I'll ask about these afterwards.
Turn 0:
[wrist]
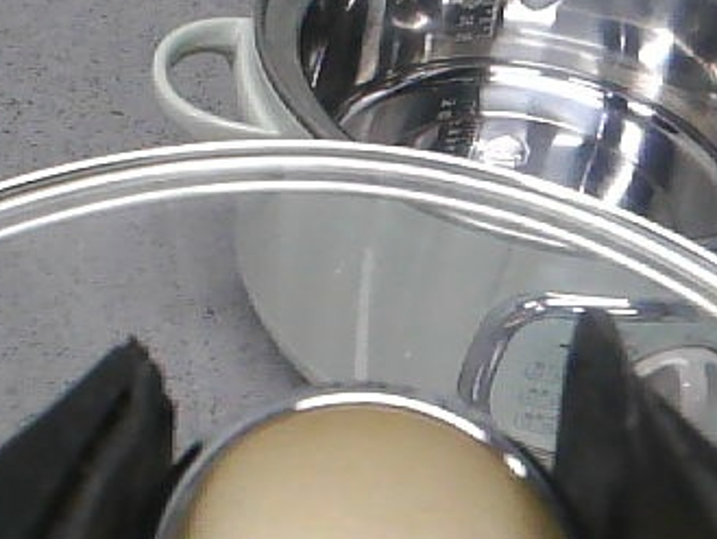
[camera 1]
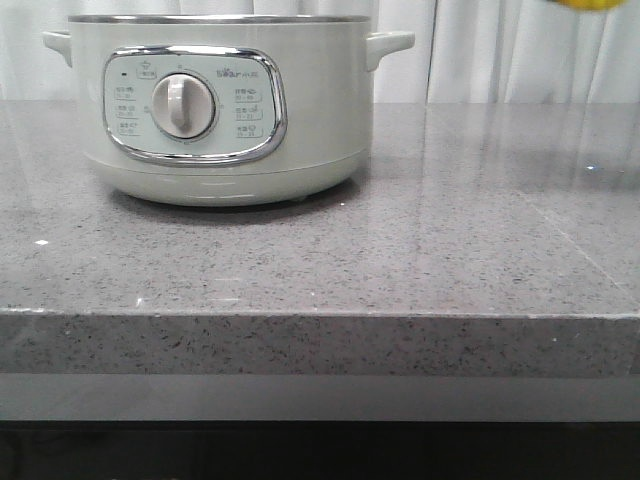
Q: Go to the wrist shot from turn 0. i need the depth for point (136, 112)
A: Roughly 54.7 cm from the viewpoint.
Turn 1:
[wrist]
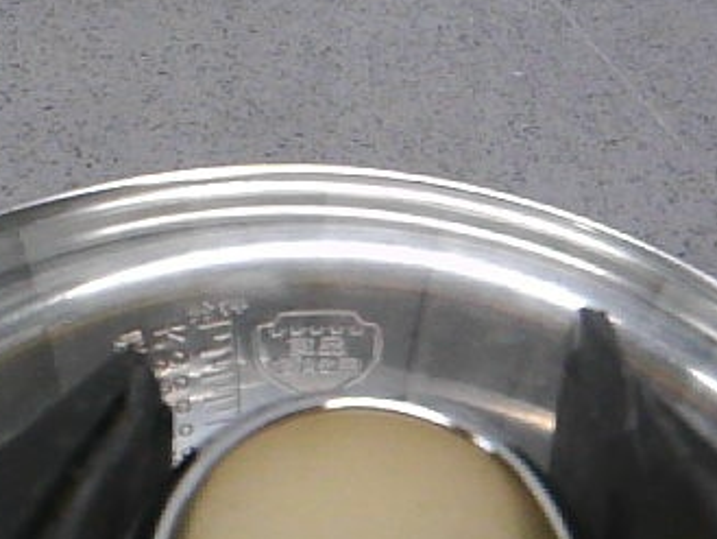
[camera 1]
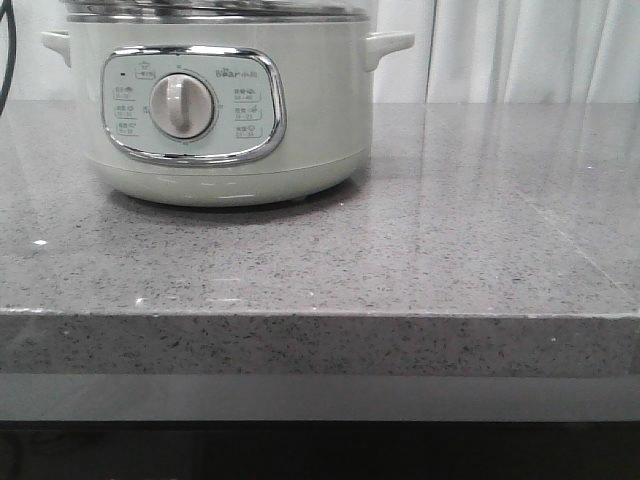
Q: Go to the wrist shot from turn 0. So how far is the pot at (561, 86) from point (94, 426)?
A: Best guess: 41.7 cm.
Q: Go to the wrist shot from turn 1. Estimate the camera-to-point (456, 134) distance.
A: Point (456, 134) sits about 44.2 cm away.
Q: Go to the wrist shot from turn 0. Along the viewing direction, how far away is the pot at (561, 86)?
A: 48.6 cm.
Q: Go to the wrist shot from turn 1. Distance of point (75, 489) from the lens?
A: Roughly 9.2 cm from the viewpoint.
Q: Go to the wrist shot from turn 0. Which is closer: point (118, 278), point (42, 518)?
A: The nearer one is point (42, 518).
